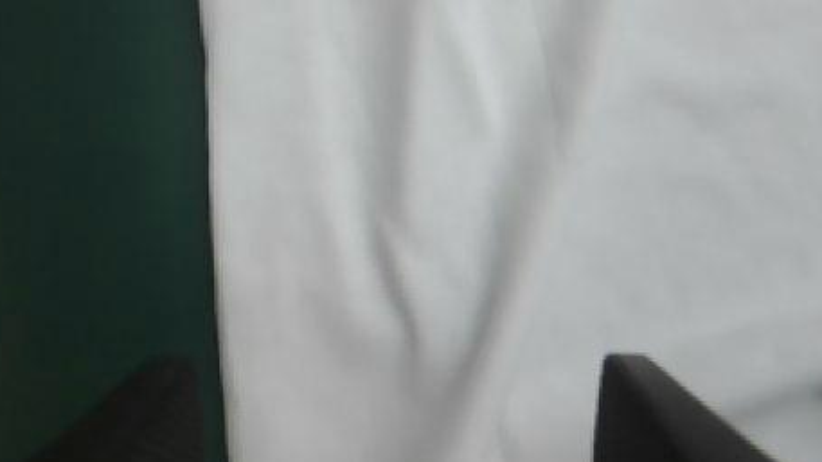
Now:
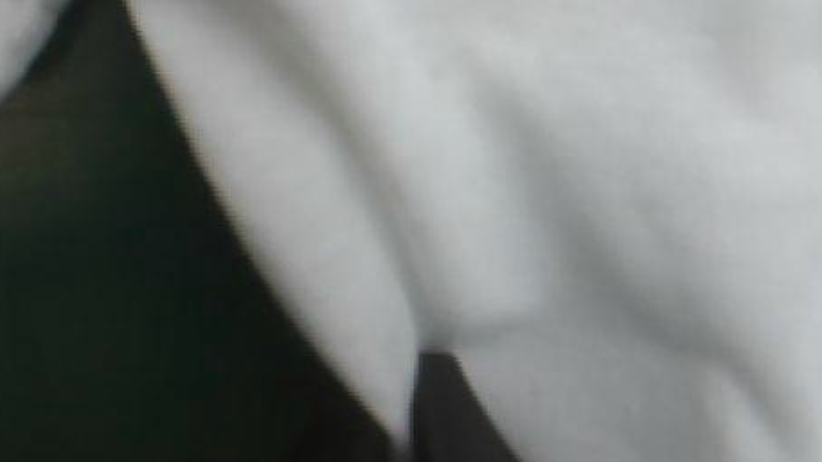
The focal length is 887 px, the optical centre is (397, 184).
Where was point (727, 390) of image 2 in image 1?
out of view
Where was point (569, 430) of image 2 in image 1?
out of view
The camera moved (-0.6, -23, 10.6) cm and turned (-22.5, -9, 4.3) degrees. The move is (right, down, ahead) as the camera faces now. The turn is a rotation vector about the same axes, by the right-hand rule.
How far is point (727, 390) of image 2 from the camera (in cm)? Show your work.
Match in image 1: out of view, so can't triangulate
Estimated depth ≈ 11.6 cm
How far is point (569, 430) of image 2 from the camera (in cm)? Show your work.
Match in image 1: out of view, so can't triangulate
Estimated depth ≈ 11.8 cm
